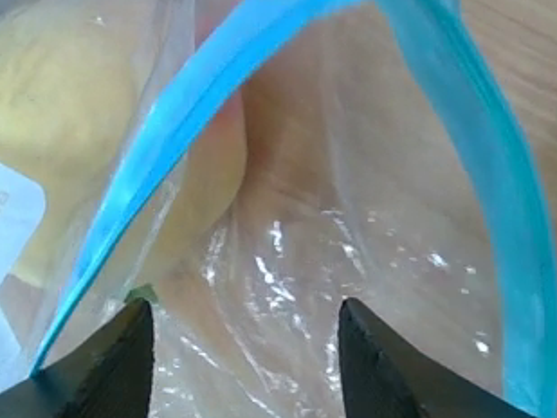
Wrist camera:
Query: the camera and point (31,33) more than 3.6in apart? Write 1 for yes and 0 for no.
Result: 1
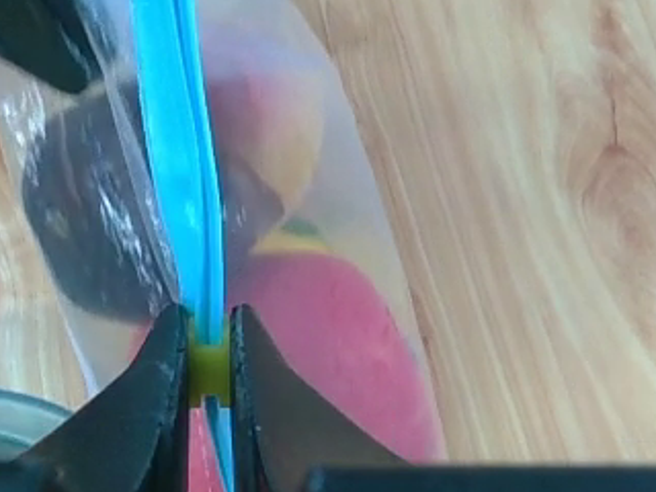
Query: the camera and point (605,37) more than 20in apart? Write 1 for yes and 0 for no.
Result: 0
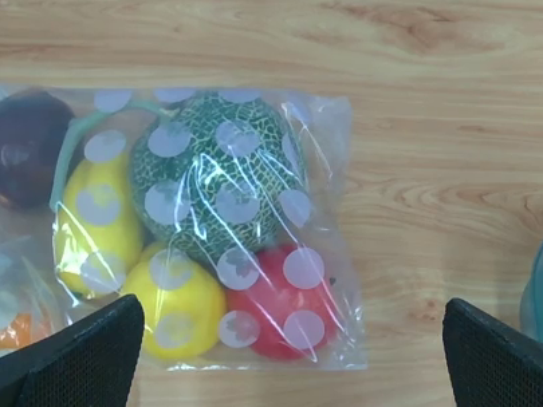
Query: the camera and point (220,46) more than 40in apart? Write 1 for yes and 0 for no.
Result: 0
